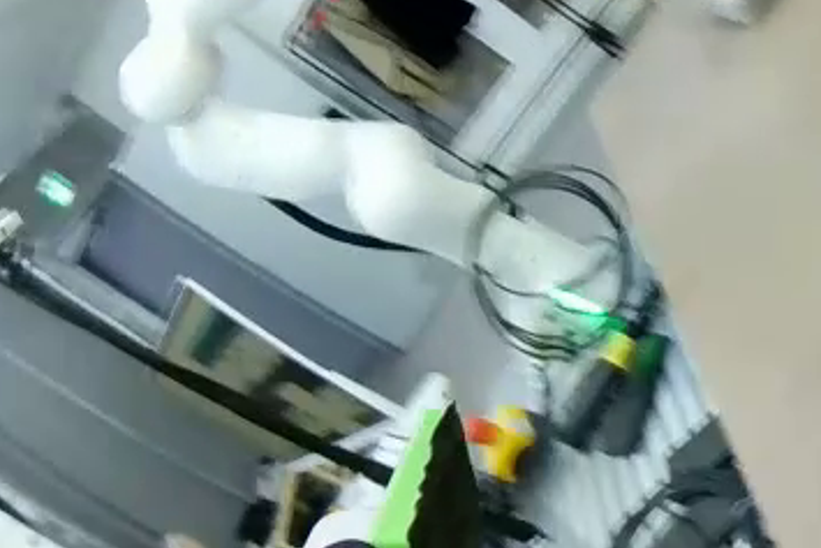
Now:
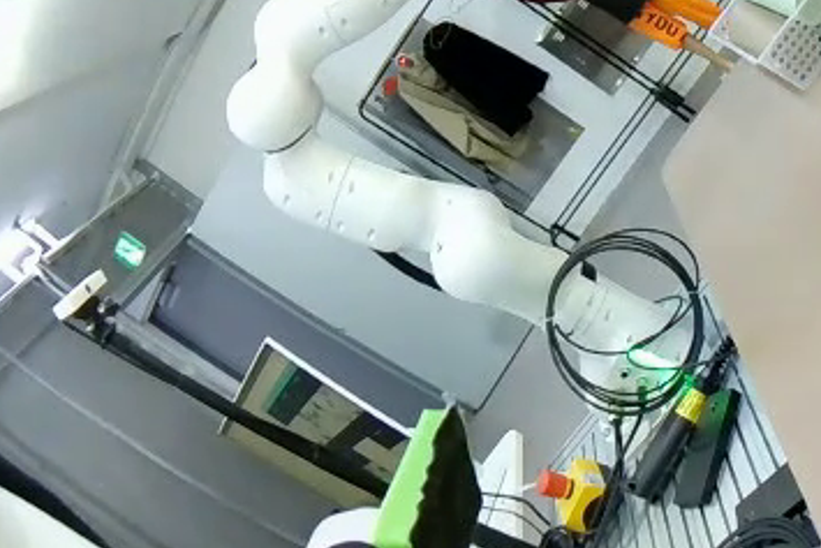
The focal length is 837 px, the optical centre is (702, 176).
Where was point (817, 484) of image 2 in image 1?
[752, 441]
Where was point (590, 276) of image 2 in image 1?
[517, 216]
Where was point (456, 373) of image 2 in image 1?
[381, 311]
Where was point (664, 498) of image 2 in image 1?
[591, 446]
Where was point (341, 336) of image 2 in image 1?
[266, 274]
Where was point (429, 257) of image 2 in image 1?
[344, 201]
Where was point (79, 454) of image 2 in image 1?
[7, 402]
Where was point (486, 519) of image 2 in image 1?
hidden
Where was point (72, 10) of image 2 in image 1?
out of view
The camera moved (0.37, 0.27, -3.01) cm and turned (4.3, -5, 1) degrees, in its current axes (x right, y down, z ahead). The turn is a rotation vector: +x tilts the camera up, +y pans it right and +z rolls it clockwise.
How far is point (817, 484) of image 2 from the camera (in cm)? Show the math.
Match in image 1: (752, 441)
Lens distortion: too large to triangulate
Depth by eye ≈ 56.5 cm
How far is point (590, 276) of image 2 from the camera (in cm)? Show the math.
Match in image 1: (517, 216)
Lens distortion: small
With the camera's turn undone = (517, 216) rotated by (-4.3, 5, -1) degrees = (593, 281)
Parallax in y = 281 - 276 = 5 px, too small to triangulate
Depth by eye ≈ 112.4 cm
